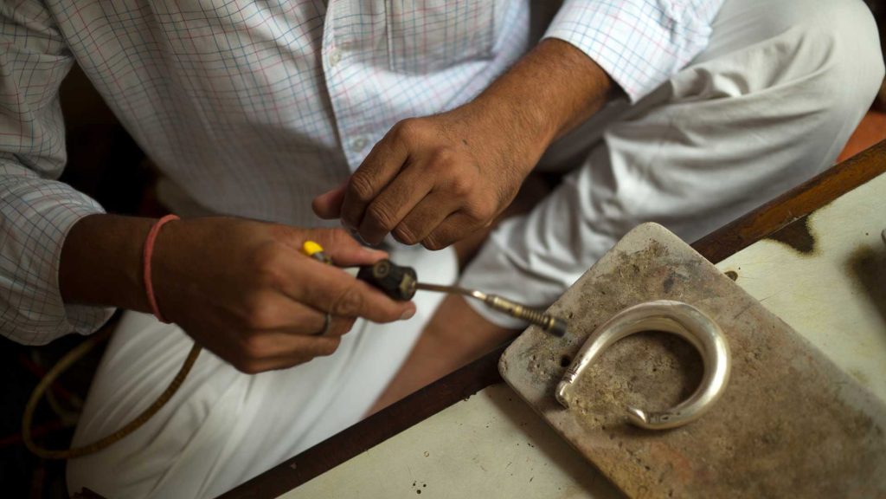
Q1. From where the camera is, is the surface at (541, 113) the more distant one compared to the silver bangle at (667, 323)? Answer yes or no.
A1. Yes.

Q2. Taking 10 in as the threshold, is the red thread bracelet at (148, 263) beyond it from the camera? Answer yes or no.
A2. Yes.

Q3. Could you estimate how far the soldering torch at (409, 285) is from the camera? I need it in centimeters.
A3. 43.9 cm.

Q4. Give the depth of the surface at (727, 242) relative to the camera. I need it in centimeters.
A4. 47.5 cm.

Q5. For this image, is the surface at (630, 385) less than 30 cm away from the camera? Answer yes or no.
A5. No.

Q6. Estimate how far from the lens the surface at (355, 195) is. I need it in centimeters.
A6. 49.0 cm.

